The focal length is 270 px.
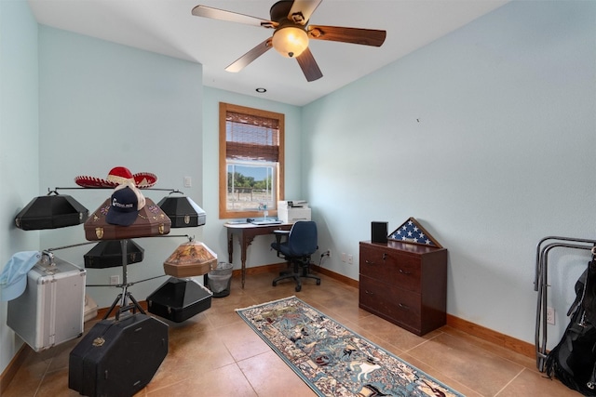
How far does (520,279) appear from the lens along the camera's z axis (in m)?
2.10

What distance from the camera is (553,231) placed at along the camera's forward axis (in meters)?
1.93

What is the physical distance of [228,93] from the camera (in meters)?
3.97

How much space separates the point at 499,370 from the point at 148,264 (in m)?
3.25

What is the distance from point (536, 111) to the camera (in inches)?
78.9

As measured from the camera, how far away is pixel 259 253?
4.22 metres

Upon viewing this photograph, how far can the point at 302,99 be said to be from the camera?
4.28 m

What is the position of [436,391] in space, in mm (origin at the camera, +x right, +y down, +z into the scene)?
(858, 1202, 1651)

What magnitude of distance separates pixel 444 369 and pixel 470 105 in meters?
2.17

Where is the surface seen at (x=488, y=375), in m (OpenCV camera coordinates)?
(1.31, 1.22, 1.83)

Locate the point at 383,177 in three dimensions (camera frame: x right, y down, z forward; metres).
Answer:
(1.03, -0.26, 3.21)

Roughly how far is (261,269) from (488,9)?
400 cm

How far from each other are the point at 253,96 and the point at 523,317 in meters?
4.10

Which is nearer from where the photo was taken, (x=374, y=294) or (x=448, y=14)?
(x=448, y=14)

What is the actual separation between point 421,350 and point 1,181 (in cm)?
320

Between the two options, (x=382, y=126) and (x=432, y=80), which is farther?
(x=382, y=126)

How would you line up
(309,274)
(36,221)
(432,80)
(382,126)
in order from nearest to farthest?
(36,221)
(432,80)
(382,126)
(309,274)

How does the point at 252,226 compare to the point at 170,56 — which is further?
the point at 252,226

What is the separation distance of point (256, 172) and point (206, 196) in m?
0.91

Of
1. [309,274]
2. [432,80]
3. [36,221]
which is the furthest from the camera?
[309,274]

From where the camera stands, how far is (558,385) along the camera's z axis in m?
1.72

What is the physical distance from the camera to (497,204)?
2.21 meters

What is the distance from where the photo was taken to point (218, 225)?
12.8 feet
